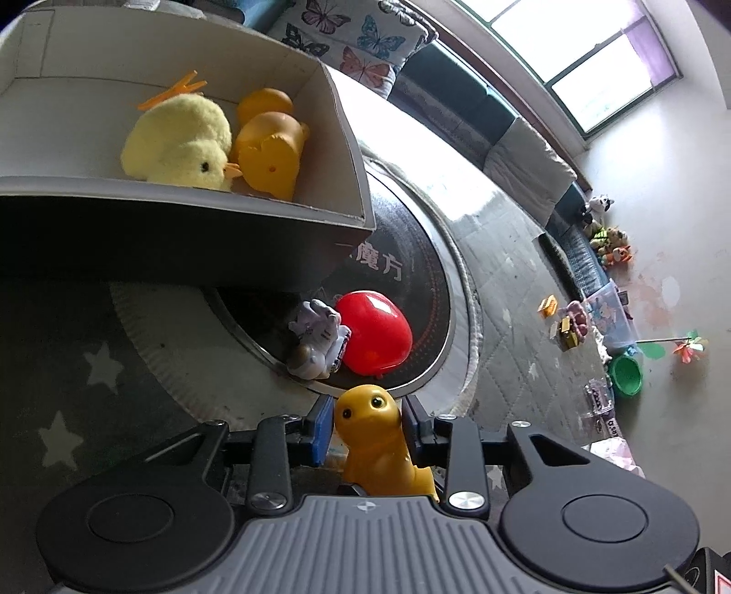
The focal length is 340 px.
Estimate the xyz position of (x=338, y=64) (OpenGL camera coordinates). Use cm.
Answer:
(-12.0, 105.7, -110.3)

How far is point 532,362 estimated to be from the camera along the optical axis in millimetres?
362

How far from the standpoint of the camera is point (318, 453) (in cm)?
10.2

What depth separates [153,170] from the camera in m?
0.132

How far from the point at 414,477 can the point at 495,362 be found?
20.5cm

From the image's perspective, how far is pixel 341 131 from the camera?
186mm

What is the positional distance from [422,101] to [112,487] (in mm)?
1898

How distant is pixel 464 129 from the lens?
63.59 inches

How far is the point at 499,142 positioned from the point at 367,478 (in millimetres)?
2040

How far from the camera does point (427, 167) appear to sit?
16.31 inches

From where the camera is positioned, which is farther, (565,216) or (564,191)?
(565,216)

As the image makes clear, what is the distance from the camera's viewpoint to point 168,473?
0.064m

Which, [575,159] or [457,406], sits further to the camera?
[575,159]

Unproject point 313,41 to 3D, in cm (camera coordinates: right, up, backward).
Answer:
(-22.1, 114.1, -102.1)

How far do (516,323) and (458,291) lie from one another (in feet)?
0.335

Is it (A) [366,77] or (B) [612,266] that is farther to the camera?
(B) [612,266]

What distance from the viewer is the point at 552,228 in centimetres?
204.6
